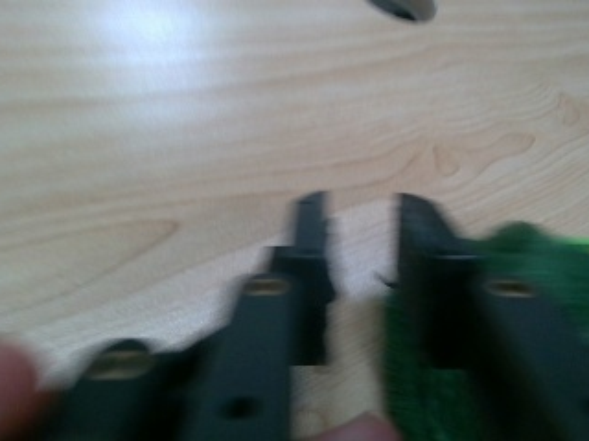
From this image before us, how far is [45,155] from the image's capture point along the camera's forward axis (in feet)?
0.40

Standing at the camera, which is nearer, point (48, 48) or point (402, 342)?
point (402, 342)

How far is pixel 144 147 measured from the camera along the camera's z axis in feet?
0.43

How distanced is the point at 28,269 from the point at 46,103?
56 mm

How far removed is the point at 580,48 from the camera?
25.3cm

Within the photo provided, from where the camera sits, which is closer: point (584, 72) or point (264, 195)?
point (264, 195)

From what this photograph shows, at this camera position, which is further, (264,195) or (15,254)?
(264,195)

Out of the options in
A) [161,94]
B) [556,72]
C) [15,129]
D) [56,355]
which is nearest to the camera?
[56,355]

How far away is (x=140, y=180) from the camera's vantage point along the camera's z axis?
4.93 inches

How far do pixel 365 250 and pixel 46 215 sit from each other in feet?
0.31

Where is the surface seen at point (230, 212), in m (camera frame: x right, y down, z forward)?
(-0.020, -0.003, 0.127)

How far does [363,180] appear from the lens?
0.483ft

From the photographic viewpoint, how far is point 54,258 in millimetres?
108

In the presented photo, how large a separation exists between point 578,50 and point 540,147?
0.12 m

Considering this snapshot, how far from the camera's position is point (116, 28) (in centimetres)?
15.4

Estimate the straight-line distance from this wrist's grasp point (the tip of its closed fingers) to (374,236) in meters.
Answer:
0.03

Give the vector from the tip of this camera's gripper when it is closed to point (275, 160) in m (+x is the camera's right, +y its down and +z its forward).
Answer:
(-0.024, -0.023, 0.031)

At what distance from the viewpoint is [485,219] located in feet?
0.50

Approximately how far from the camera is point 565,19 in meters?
0.27

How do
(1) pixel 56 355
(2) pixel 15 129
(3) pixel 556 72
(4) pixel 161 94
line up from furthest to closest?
(3) pixel 556 72 > (4) pixel 161 94 > (2) pixel 15 129 > (1) pixel 56 355

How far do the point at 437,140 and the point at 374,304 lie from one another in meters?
0.09

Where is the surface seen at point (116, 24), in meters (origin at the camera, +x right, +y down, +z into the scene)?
(-0.067, -0.074, 0.155)

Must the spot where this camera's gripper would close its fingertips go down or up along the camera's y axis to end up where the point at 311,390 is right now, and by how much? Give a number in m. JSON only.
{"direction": "down", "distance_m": 0.041}

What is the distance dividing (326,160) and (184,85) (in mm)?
59

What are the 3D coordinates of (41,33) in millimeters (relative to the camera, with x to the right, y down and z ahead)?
(-87, -65, 144)

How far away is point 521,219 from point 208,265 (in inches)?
4.92

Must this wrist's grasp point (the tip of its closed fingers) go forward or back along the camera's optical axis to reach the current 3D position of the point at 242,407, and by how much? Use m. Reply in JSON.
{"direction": "back", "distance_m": 0.061}
